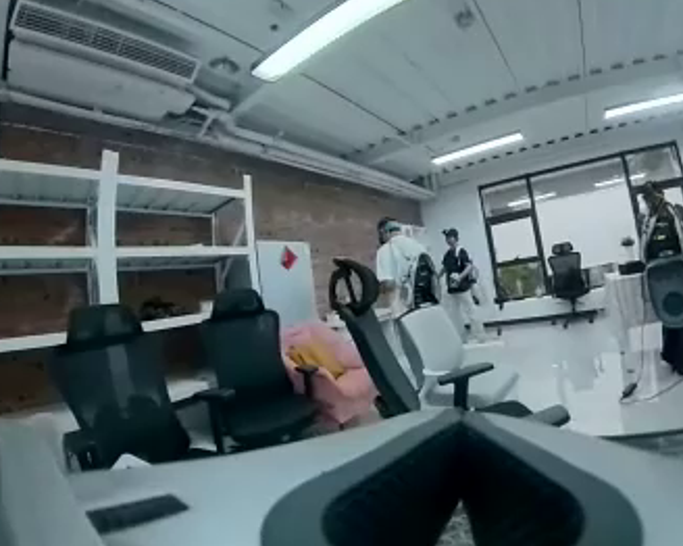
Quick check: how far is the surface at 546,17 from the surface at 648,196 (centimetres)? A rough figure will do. 142 cm
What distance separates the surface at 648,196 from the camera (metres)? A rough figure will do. 1.31 m
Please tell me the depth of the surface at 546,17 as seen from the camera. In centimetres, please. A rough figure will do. 137 cm
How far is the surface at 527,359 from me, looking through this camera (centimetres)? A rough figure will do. 237 cm
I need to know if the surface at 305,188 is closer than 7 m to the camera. yes
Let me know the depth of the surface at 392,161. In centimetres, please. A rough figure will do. 355 cm
